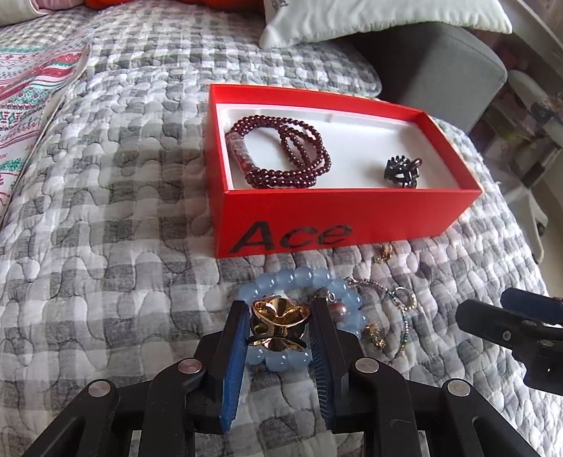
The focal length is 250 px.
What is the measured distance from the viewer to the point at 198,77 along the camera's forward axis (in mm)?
273

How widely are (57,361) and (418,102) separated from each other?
49.9 centimetres

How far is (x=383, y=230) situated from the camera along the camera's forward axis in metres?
0.189

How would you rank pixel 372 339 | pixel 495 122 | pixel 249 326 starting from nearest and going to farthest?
1. pixel 249 326
2. pixel 372 339
3. pixel 495 122

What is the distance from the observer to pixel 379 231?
0.187m

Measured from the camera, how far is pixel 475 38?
0.330m

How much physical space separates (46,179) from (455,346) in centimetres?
30.8

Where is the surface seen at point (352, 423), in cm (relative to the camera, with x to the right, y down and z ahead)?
(1.8, 5.0, 6.4)

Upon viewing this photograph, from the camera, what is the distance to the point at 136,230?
0.163 metres

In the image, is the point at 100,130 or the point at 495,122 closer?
the point at 100,130

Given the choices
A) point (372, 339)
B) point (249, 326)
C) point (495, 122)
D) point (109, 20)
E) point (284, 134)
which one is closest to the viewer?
point (249, 326)

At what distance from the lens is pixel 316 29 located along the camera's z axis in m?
0.357

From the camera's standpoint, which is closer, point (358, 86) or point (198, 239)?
point (198, 239)

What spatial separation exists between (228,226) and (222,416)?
94 millimetres

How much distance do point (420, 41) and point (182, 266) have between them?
416 millimetres

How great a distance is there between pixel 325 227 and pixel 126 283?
0.113m

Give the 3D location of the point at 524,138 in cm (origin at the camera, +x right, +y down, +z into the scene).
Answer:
(111.5, -41.1, 99.6)

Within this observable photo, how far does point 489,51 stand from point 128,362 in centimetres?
57.0

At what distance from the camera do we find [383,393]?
64 mm

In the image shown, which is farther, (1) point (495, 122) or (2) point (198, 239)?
(1) point (495, 122)

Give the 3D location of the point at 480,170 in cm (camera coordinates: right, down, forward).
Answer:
(25.7, -7.5, 32.0)

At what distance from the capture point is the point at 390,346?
0.525 ft

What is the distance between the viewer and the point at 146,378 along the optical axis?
117 millimetres
